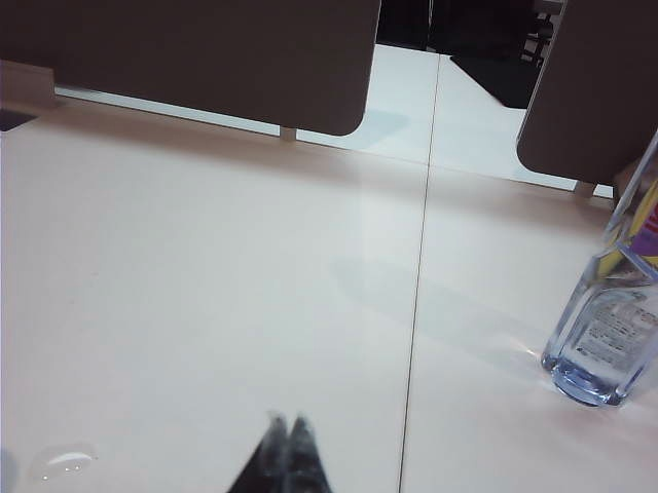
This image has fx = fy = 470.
- pixel [138, 86] camera range (centimetres): 63.8
- pixel [117, 76] distance from viewpoint (centimetres): 63.6
- pixel [317, 265] depth estimate (centimetres): 42.7
- depth at pixel [205, 247] (centimetres): 43.0
- front-most of pixel [266, 324], pixel [154, 234]: pixel [266, 324]
- pixel [216, 161] distance to camera (centimetres): 57.3
